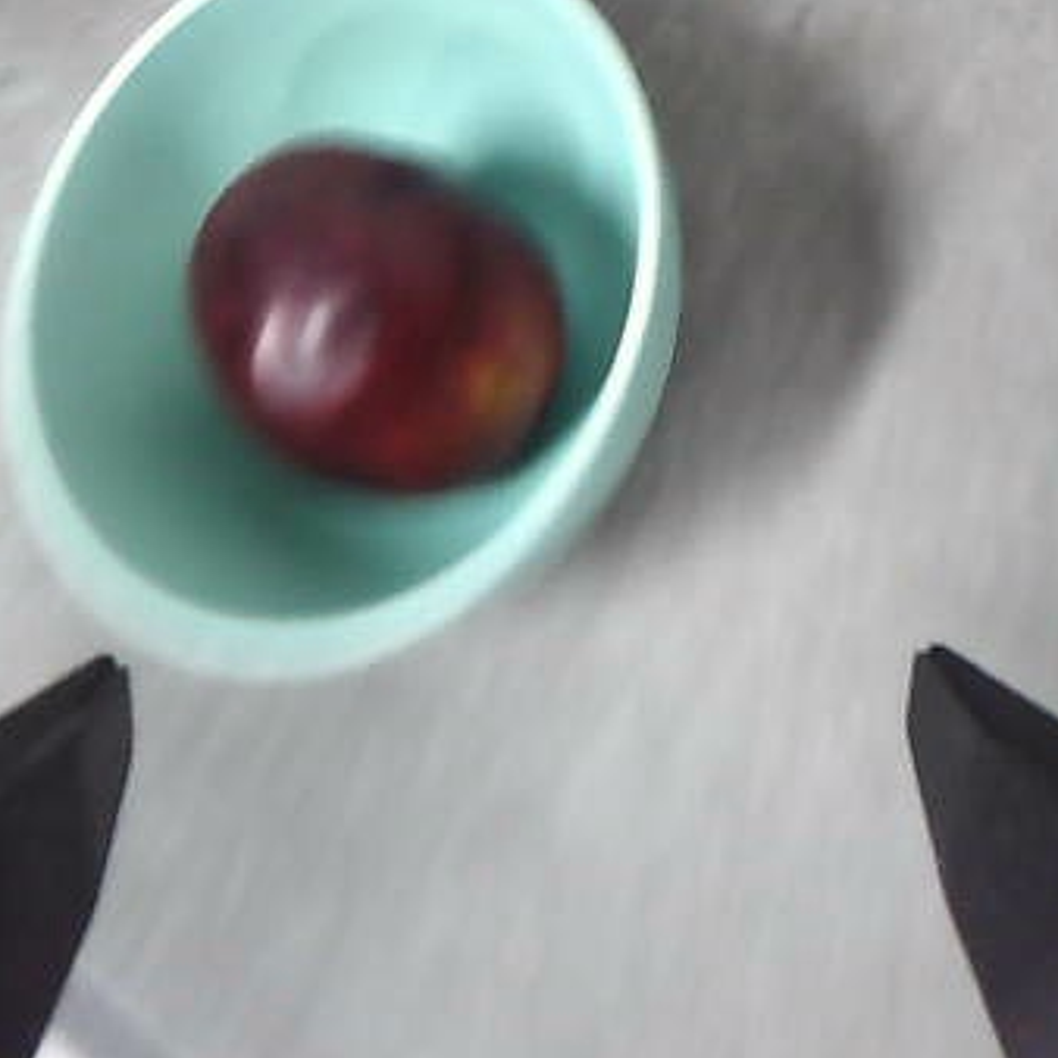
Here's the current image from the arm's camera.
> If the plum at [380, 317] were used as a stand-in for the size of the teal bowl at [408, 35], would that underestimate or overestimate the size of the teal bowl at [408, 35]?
underestimate
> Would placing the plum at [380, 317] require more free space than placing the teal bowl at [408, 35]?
no
